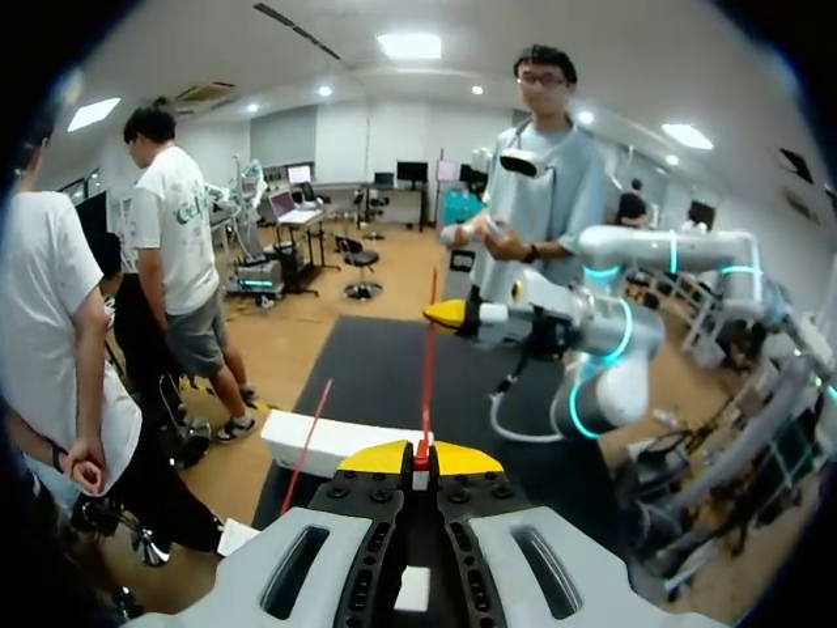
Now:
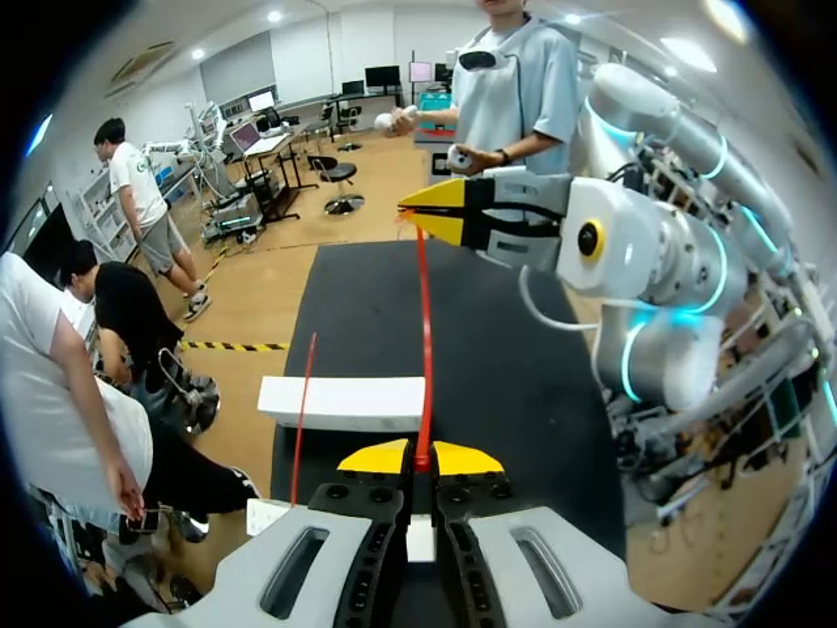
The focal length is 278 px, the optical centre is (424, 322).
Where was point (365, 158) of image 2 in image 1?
[388, 250]
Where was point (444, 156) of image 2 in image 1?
[463, 252]
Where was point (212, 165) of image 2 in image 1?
[246, 222]
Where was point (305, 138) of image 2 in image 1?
[334, 220]
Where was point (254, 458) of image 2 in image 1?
[232, 508]
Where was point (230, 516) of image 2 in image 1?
[196, 555]
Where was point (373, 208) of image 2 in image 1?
[389, 299]
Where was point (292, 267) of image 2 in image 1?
[305, 340]
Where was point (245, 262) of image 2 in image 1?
[259, 324]
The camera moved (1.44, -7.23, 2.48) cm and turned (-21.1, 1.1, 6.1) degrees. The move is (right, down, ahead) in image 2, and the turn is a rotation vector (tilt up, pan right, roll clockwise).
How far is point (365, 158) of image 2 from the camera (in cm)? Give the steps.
In image 1: (388, 250)
Lens distortion: too large to triangulate
Depth by eye ~ 297.8 cm
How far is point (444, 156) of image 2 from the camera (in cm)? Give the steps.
In image 1: (463, 252)
Lens distortion: too large to triangulate
Depth by eye ~ 143.2 cm
